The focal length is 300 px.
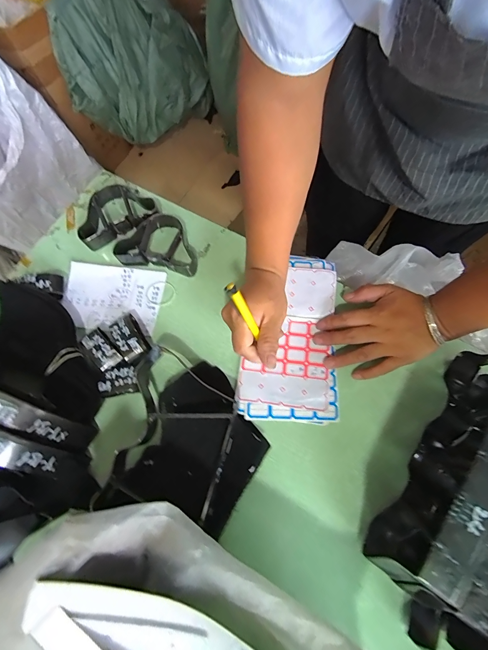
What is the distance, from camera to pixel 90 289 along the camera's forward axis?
464 mm

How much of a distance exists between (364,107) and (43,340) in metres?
0.564

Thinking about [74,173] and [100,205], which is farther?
[74,173]

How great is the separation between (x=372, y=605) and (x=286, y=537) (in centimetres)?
10.7

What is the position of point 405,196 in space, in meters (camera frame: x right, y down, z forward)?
(0.279, -0.222, 0.520)

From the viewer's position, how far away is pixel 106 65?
1091 millimetres

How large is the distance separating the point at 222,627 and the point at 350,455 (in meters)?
0.210

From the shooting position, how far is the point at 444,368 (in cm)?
38.3

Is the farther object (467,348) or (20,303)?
(20,303)

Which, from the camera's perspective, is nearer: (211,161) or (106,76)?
(106,76)

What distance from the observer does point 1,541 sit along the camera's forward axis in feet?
1.075

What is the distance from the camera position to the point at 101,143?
1350 mm

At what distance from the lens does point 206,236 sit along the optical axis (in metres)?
0.483

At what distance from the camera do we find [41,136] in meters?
1.012

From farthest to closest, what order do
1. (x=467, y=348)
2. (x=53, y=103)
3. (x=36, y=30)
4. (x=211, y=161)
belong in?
1. (x=211, y=161)
2. (x=53, y=103)
3. (x=36, y=30)
4. (x=467, y=348)

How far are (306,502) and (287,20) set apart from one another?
449 millimetres

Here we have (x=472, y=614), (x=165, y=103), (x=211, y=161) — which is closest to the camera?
(x=472, y=614)

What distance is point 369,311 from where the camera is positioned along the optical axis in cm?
37.8

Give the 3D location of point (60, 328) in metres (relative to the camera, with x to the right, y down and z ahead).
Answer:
(-0.255, 0.005, 0.418)

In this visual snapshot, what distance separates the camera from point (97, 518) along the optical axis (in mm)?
246

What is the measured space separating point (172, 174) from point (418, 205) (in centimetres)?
128.3

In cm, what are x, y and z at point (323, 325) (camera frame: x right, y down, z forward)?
(10.8, 0.0, 41.1)

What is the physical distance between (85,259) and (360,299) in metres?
0.424
